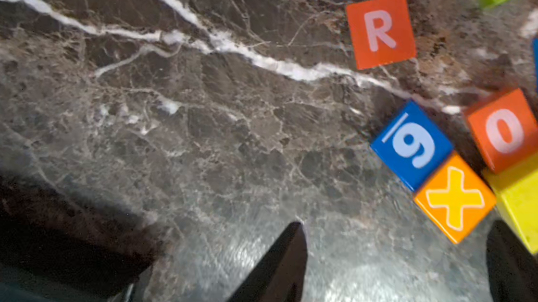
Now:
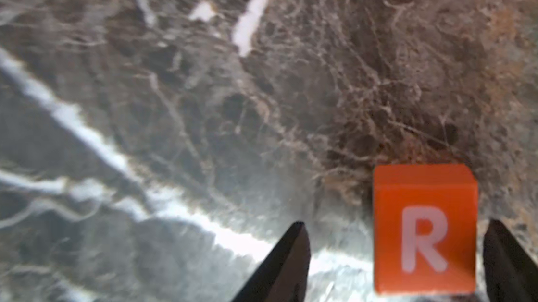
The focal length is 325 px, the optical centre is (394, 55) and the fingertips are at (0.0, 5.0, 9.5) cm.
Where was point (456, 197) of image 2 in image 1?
[394, 4]
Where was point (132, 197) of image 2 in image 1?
[201, 39]
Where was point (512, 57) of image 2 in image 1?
out of view
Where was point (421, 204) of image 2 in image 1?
[374, 10]
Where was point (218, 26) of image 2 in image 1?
out of view
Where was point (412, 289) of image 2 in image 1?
[378, 63]
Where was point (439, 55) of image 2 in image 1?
out of view
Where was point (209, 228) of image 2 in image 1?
[248, 55]
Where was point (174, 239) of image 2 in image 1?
[227, 64]
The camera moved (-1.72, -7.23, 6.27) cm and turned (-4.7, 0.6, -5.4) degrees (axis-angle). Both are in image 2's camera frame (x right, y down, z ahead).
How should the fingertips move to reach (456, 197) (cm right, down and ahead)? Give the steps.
Same point in image 1: (394, 4)
Lens distortion: small
Corrected for the turn = (394, 4) rotated by (4.7, -0.6, 5.4) degrees = (397, -24)
Parallax in y = -24 - 197 = -221 px
Pixels from centre = -24 - 55 = -79 px
Depth = (focal length · move down - pixels from centre · move ahead) / parallax = (325 · (-7.23) - (-79) · 6.27) / (-221) = (-2349.75 - (-495.33)) / (-221) = -1854.42 / (-221) = 8.4 cm
Right of the camera ≈ 1.6 cm
Down from the camera ≈ 3.5 cm
From the fingertips = (right, down, depth) - fingertips = (1.6, 3.5, 8.4) - (0.0, 5.0, 9.5) = (1.6, -1.5, -1.1) cm
Between the fingers? no
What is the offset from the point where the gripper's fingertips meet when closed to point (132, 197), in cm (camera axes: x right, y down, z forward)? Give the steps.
Same point in image 1: (201, 39)
Lens distortion: small
Corrected for the turn = (201, 39) rotated by (4.7, -0.6, 5.4) degrees = (198, -7)
Parallax in y = -7 - 197 = -204 px
Pixels from centre = -7 - 55 = -62 px
Depth = (focal length · move down - pixels from centre · move ahead) / parallax = (325 · (-7.23) - (-62) · 6.27) / (-204) = (-2349.75 - (-388.74)) / (-204) = -1961.01 / (-204) = 9.6 cm
Right of the camera ≈ -7.8 cm
Down from the camera ≈ 4.0 cm
From the fingertips = (right, down, depth) - fingertips = (-7.8, 4.0, 9.6) - (0.0, 5.0, 9.5) = (-7.8, -1.0, 0.1) cm
Between the fingers? no
